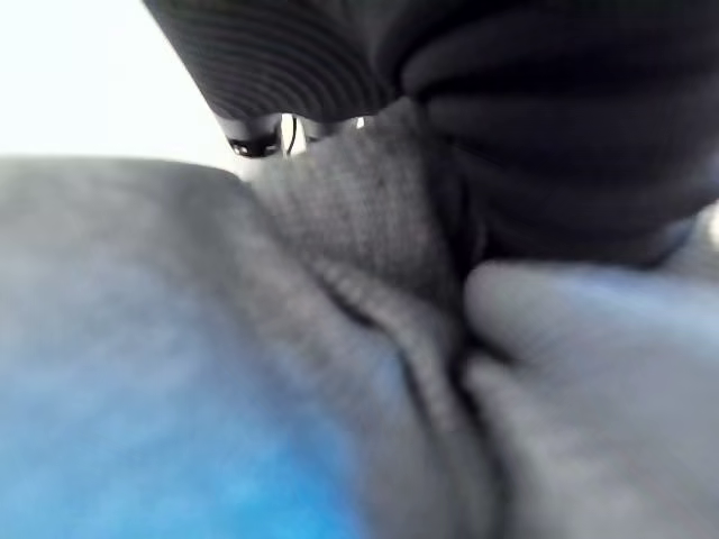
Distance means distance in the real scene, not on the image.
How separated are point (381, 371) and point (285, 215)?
0.045 m

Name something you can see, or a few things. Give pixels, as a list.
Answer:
- ribbed cover (275,67)

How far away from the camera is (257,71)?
0.498 ft

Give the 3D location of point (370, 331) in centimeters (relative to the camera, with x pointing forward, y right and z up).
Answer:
(7.5, 0.1, -0.9)

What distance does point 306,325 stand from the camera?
75mm

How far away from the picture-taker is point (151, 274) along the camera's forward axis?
63 millimetres

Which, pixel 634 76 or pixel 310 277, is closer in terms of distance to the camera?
pixel 634 76

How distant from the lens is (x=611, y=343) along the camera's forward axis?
0.055 meters

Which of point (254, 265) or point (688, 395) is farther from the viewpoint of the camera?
point (254, 265)

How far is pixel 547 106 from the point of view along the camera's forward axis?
0.055 m

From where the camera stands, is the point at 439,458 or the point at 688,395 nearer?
the point at 688,395

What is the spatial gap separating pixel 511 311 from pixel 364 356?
0.099 feet

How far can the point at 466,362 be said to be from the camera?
70 mm

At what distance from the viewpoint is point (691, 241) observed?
0.244 feet

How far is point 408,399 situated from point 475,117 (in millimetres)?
55

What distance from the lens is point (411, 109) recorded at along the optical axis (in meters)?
0.102

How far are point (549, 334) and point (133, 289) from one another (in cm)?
7.0

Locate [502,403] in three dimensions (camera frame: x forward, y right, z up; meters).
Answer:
(0.062, 0.024, -0.020)
